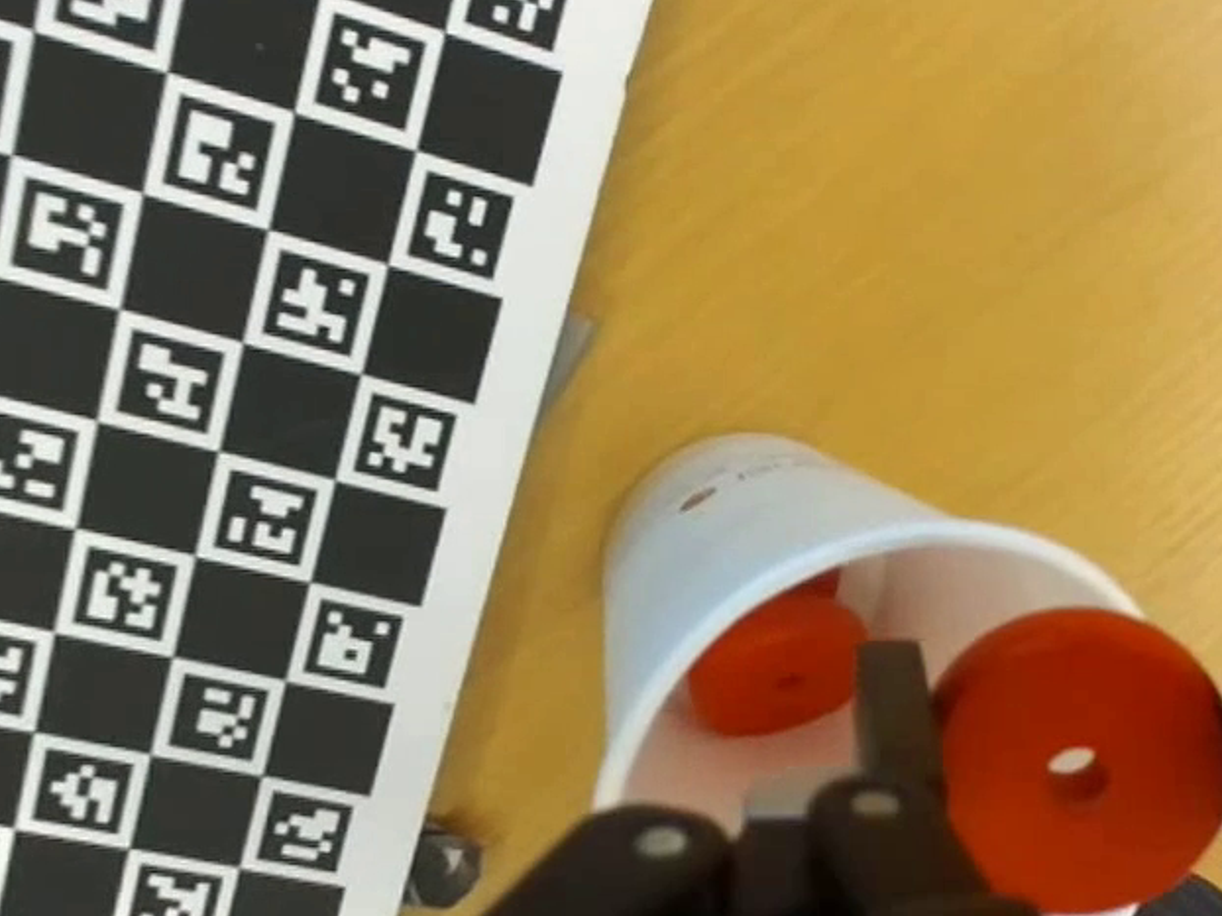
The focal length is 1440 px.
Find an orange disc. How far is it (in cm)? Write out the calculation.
Pixel: (1083, 714)
Endpoints: (1069, 610), (1106, 908)
Size in pixels = √((1106 - 1069)² + (908 - 610)²) = 300 px
Real size ≈ 3.6 cm
Depth = focal length × real size / size in pixels = 1440 × 3.6 / 300 = 17.3 cm
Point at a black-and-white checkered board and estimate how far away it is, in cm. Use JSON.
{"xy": [87, 120], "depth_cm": 23.3}
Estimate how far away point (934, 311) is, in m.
0.298
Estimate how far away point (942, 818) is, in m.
0.125
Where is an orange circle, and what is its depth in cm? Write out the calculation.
Pixel: (769, 681)
Endpoints: (694, 709), (862, 625)
Size in pixels = √((862 - 694)² + (709 - 625)²) = 188 px
Real size ≈ 3.7 cm
Depth = focal length × real size / size in pixels = 1440 × 3.7 / 188 = 28.3 cm
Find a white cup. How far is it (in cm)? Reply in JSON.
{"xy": [751, 514], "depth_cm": 22.5}
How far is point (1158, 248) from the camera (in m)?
0.307
